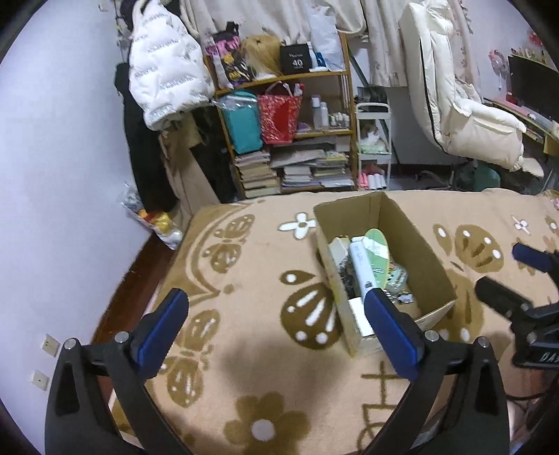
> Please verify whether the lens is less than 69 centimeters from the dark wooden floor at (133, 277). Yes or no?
No
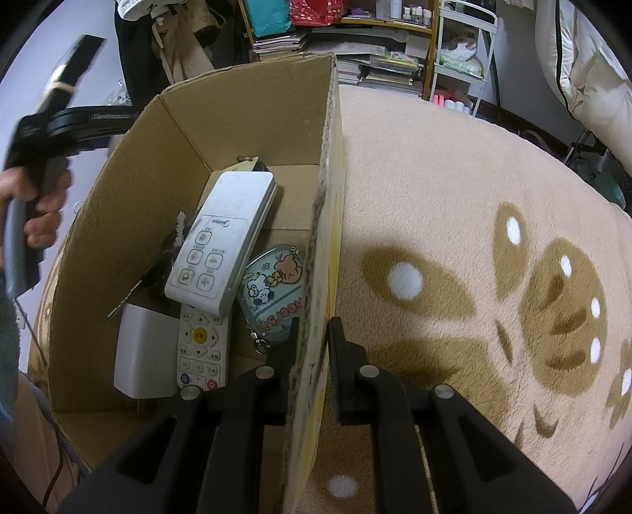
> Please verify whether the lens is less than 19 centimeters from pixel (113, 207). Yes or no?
Yes
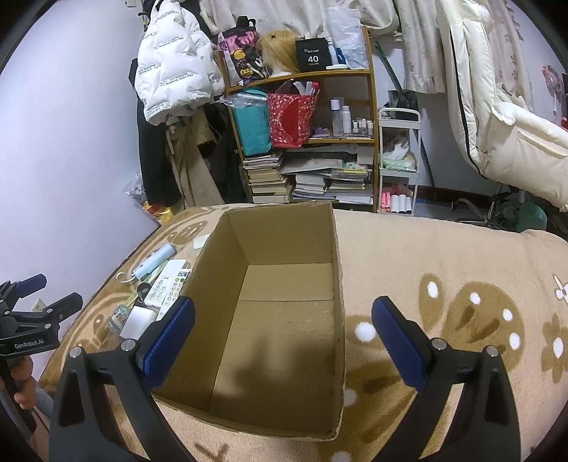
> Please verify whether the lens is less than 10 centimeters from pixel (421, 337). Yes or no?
Yes
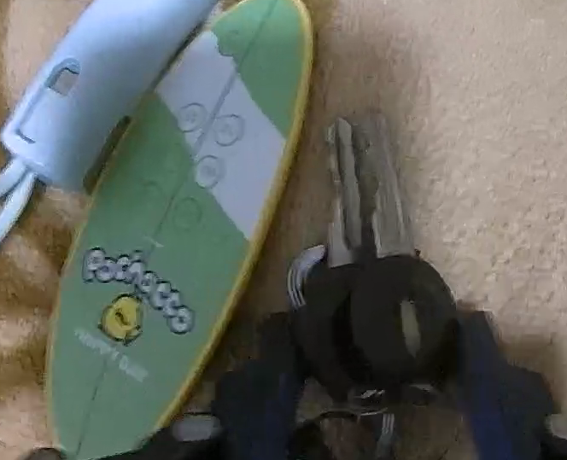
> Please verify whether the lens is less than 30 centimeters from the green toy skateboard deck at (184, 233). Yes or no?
Yes
